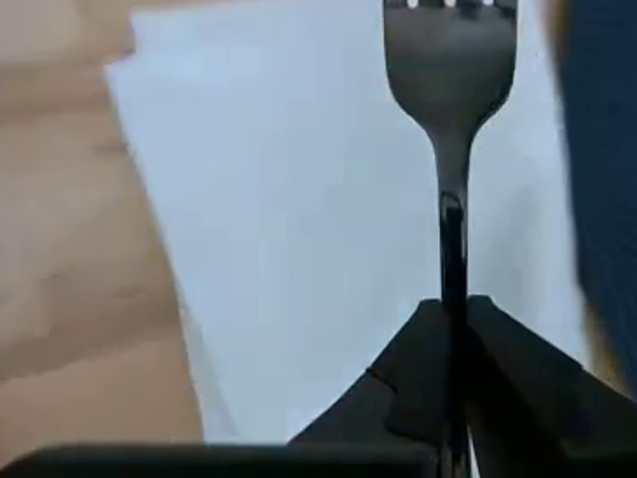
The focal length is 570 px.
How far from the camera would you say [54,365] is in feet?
0.606

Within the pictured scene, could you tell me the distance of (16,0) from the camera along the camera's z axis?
0.167 m

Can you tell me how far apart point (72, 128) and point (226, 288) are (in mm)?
63

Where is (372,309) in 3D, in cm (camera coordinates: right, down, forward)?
(1.7, 2.2, 17.6)

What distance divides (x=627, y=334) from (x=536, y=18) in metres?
0.107

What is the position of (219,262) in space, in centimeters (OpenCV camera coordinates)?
(-2.9, 0.7, 17.3)

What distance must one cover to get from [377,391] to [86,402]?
14.6cm

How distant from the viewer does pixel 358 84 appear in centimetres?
16.7

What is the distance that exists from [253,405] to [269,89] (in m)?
0.096

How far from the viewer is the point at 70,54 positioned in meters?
0.169

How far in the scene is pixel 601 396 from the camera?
0.204 feet

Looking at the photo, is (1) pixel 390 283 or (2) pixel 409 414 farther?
(1) pixel 390 283

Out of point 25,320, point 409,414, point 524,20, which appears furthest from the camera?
point 25,320

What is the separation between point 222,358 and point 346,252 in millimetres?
49

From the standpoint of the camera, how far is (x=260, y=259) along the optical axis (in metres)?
0.173

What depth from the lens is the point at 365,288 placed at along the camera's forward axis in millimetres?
175

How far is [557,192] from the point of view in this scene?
0.169 metres

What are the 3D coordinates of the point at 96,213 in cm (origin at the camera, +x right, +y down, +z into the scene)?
(-6.4, -0.8, 17.7)

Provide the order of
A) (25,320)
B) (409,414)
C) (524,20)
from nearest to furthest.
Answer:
(409,414), (524,20), (25,320)

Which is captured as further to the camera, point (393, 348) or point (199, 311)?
point (199, 311)

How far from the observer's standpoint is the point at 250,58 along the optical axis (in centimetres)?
16.5

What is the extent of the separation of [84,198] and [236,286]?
5.1 centimetres
